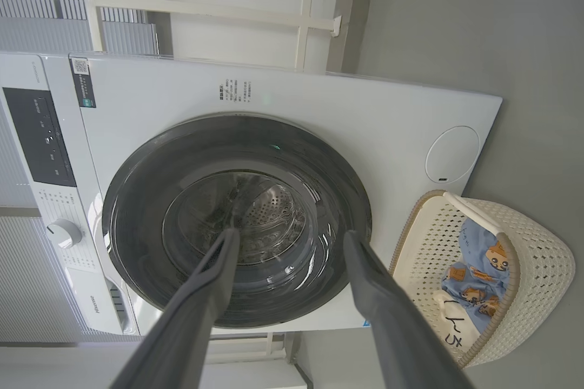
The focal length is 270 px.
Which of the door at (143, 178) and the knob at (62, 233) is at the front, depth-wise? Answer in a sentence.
Out of the door at (143, 178) and the knob at (62, 233), closest to the camera is the door.

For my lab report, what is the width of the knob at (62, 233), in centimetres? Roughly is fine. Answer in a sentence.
The knob at (62, 233) is roughly 5 centimetres across.

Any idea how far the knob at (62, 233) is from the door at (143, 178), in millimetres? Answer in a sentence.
A straight line from the knob at (62, 233) to the door at (143, 178) would be 206 millimetres long.

